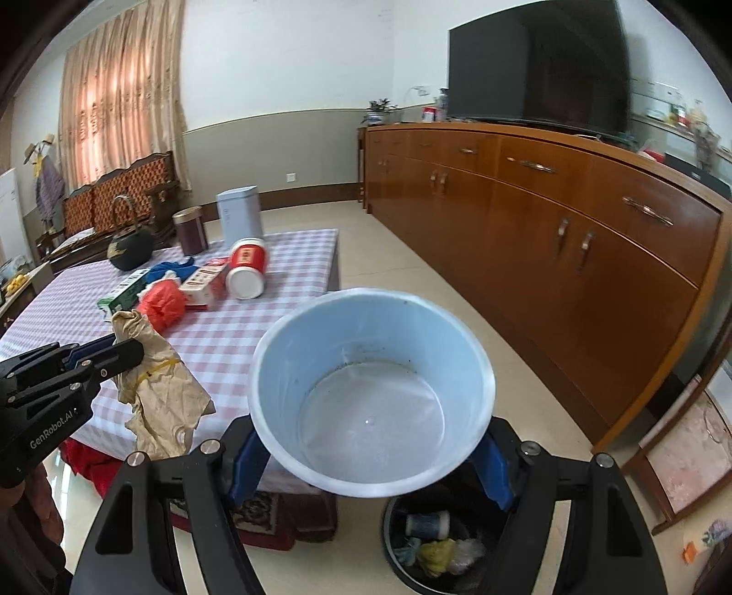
[request] Can you estimate how far the blue paper cup near (371, 389) is from the black trash bin near (435, 545)?
A: 528mm
B: 848mm
[reply] A
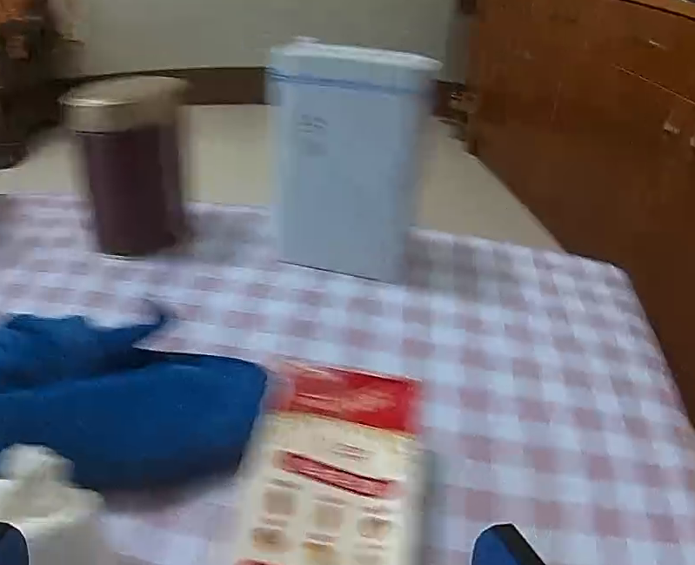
[request] Can you estimate how far the spot at pixel (222, 339) is from the red-and-white carton near (330, 539)?
A: 233mm
B: 138mm
C: 81mm
D: 394mm
[reply] B
